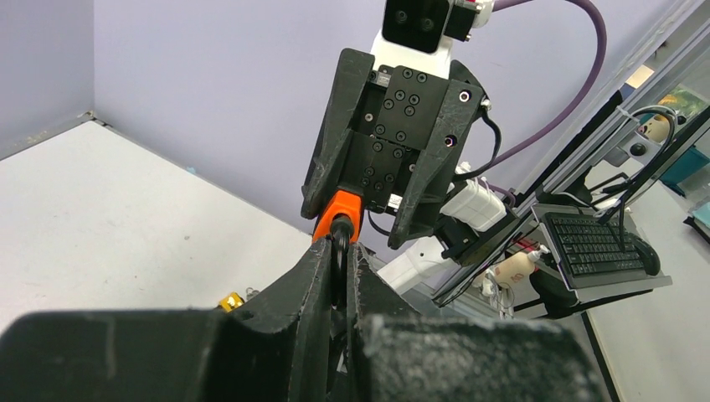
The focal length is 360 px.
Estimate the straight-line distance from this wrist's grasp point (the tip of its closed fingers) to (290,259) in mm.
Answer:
730

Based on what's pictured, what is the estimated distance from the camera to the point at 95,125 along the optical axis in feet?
2.920

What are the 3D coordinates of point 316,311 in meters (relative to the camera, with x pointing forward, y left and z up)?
(0.086, 0.009, -0.025)

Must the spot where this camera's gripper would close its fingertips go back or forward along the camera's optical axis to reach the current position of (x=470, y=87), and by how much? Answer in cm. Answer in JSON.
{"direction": "forward", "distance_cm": 7.5}

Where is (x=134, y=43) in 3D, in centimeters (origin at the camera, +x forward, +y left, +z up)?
(80.3, 49.0, 36.4)

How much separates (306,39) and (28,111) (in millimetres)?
606

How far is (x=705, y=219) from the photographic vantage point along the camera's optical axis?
210.1cm

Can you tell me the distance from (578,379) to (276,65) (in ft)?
2.688

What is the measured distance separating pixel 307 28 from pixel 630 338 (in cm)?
268.2

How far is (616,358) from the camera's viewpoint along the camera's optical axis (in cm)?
228.2

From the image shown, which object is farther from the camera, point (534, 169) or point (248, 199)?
point (248, 199)

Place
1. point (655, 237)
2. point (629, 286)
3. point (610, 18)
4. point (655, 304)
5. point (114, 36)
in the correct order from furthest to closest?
point (655, 237) > point (655, 304) > point (114, 36) > point (629, 286) > point (610, 18)

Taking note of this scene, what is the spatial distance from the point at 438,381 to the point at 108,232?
2.745 feet

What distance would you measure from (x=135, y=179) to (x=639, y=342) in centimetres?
279.4

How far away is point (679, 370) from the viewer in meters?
1.929

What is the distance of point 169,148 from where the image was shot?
3.107 feet

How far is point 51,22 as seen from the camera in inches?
27.57

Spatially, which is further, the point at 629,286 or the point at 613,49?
the point at 629,286

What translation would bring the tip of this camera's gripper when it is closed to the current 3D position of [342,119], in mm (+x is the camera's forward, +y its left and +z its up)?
(71, 1, 69)

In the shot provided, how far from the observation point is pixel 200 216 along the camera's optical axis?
83.0cm

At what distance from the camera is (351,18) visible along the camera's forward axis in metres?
0.686

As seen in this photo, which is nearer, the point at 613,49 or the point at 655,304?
the point at 613,49

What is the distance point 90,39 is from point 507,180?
1.011 meters

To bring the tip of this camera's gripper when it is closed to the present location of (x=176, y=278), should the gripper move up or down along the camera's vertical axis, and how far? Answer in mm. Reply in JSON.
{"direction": "down", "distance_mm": 125}

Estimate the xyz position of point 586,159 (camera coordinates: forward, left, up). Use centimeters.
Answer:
(66.8, -43.4, 8.6)

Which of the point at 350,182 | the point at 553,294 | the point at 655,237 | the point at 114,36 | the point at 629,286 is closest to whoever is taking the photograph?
the point at 350,182

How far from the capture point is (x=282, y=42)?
2.413 feet
